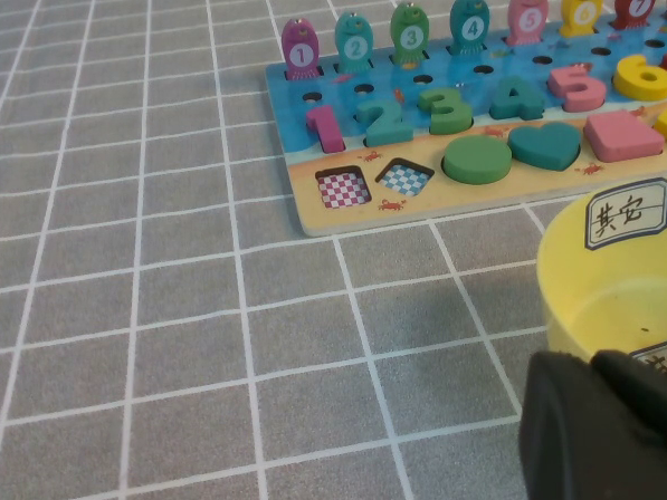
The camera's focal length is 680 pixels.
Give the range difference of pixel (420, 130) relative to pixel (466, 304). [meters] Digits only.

0.092

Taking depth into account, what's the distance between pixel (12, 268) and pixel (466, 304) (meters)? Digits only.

0.212

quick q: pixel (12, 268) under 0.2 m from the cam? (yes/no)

No.

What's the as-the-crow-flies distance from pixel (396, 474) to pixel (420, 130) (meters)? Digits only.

0.209

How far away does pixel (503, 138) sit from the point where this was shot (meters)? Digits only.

0.366

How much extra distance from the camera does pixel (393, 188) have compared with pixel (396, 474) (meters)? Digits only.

0.112

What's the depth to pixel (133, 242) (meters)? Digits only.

0.332

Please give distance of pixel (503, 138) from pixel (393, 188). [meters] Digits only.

0.070

